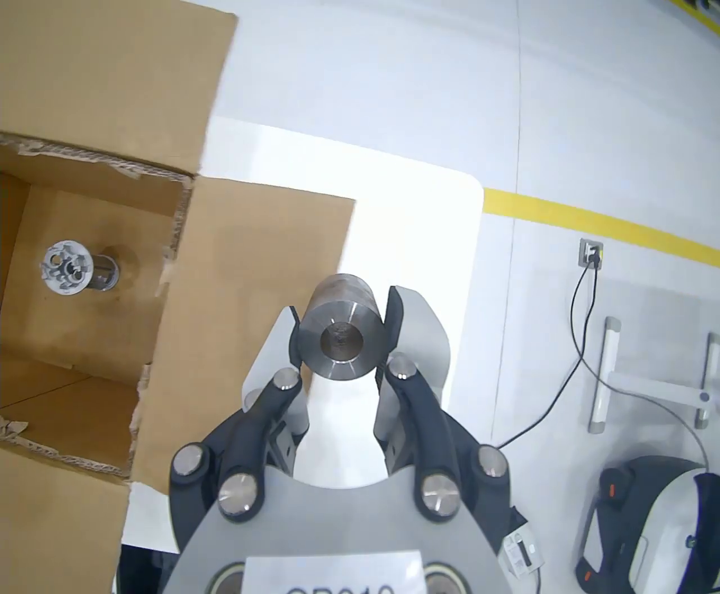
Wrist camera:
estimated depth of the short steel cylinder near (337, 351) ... 11.1 centimeters
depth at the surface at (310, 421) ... 35.9 centimeters
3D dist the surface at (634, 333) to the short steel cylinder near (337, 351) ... 158.1 centimeters
